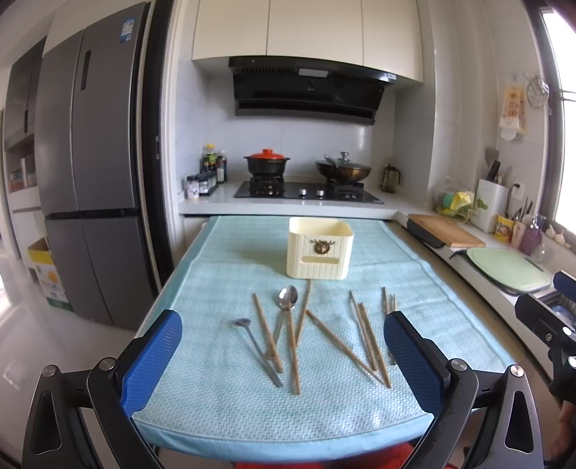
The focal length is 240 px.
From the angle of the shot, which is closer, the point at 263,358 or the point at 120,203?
the point at 263,358

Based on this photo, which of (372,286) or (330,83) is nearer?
(372,286)

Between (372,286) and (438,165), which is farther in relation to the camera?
(438,165)

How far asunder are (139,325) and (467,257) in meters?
1.653

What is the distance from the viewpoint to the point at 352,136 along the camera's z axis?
1489mm

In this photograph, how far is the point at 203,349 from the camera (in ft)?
1.242

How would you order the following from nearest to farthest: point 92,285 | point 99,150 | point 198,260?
point 198,260 → point 99,150 → point 92,285

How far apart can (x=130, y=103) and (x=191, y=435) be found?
3.720ft

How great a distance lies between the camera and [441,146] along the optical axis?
3.425 feet

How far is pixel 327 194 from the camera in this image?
1242 millimetres

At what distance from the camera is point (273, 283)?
0.595 metres

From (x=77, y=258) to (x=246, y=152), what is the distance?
1.270 m

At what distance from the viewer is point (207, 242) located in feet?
2.608

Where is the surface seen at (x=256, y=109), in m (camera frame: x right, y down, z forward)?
(-0.186, -0.751, 1.306)

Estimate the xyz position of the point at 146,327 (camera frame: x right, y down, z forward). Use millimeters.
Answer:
(-287, 187, 403)

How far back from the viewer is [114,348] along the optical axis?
3.488ft

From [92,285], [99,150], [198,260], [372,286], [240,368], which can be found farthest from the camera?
[92,285]

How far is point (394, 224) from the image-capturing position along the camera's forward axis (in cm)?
107.9

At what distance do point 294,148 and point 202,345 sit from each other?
1.366 metres

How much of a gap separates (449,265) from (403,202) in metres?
0.622

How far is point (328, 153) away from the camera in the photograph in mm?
1529

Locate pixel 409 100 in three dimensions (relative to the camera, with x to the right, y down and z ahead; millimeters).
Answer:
(762, -840, 1207)

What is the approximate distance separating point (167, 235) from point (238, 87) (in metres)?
0.900
